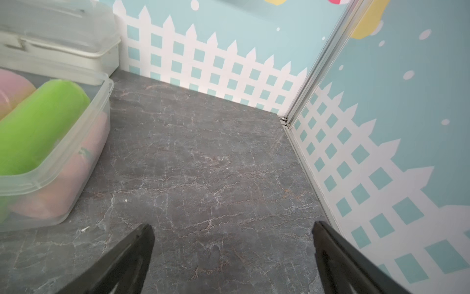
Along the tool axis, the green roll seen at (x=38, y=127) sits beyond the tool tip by 0.10 metres.
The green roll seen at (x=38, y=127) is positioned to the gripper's left.
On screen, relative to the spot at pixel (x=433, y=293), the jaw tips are higher.
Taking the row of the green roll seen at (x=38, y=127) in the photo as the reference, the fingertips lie below it.
